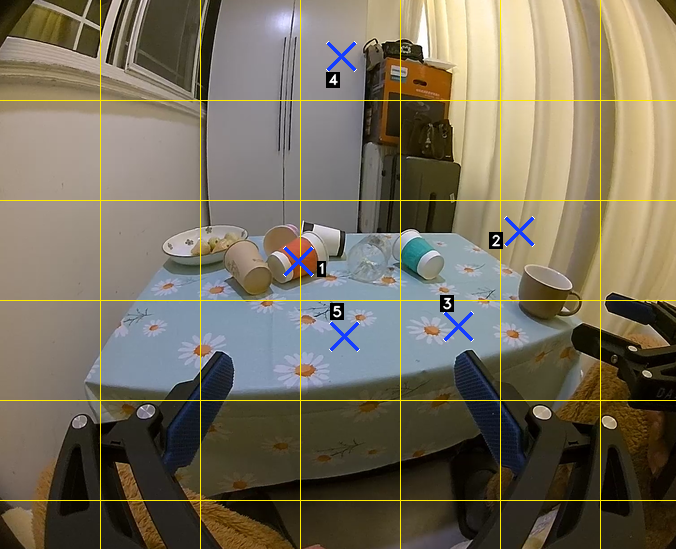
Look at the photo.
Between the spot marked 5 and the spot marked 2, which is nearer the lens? The spot marked 5 is nearer.
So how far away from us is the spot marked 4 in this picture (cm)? Somewhere near 139.2 centimeters.
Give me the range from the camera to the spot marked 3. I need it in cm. That's 37.7 centimeters.
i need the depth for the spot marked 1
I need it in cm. Maybe 46.8 centimeters.
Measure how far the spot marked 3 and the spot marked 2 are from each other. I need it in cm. It's about 94.1 centimeters.
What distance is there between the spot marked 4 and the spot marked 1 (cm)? Roughly 167.6 centimeters in a straight line.
